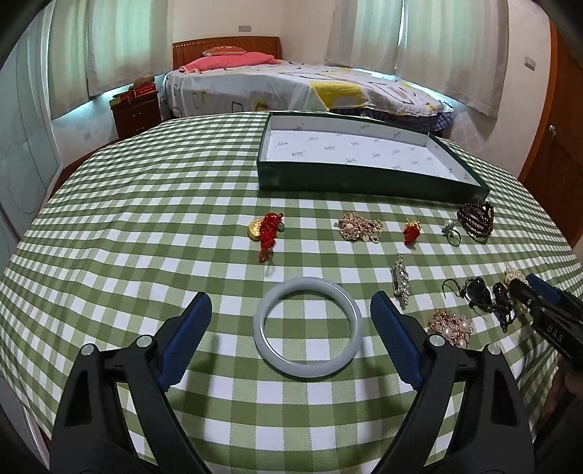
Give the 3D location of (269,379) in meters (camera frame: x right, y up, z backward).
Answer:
(-0.013, -0.082, -0.109)

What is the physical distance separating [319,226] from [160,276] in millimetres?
142

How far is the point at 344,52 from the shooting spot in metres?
1.52

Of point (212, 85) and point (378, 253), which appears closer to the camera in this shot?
point (378, 253)

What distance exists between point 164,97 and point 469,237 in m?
2.45

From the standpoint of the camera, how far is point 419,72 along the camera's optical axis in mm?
1156

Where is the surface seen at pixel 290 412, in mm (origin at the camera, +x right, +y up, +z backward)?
(-1, -96, -94)

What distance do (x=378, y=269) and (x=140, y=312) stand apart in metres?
0.19

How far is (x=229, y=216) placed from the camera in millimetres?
205

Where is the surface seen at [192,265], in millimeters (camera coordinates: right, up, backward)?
(-77, -24, -163)

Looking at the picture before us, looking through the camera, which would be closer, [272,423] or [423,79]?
[272,423]

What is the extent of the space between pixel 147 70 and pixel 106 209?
2.25 metres

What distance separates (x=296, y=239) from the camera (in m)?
0.19

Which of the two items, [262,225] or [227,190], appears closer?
[262,225]

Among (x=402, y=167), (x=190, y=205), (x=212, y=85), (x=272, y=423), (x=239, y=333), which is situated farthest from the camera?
(x=212, y=85)

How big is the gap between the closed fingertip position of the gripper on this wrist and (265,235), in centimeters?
6.1

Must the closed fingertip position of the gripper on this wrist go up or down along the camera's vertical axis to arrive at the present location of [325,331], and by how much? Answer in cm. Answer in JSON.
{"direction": "down", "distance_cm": 2.6}

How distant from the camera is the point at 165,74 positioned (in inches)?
59.46

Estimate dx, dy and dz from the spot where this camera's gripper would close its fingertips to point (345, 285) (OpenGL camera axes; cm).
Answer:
(4.0, -0.2, -2.7)

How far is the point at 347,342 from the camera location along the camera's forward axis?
0.13 metres

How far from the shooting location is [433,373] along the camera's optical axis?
0.168 feet

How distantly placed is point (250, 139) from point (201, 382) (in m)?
0.34

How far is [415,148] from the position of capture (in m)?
0.37

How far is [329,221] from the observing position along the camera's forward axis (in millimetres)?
206

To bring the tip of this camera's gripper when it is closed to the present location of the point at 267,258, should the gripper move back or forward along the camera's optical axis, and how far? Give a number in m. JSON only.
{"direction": "forward", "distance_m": 0.042}

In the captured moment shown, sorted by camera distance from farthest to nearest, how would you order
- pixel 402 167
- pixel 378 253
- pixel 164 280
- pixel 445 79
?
pixel 445 79, pixel 402 167, pixel 378 253, pixel 164 280

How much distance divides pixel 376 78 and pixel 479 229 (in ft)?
4.92
